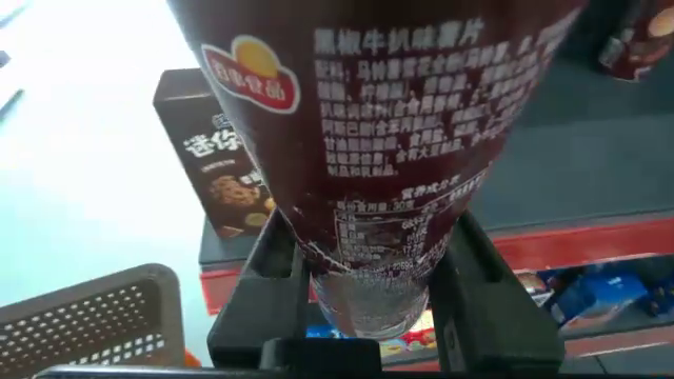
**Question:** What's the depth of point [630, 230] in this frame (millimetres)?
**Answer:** About 326 mm

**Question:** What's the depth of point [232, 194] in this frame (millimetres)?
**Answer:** About 269 mm

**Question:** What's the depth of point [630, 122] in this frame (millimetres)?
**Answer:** About 406 mm

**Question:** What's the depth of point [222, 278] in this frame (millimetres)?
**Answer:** About 284 mm

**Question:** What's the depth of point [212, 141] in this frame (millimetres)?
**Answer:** About 232 mm

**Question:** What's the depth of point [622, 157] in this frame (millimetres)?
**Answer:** About 369 mm

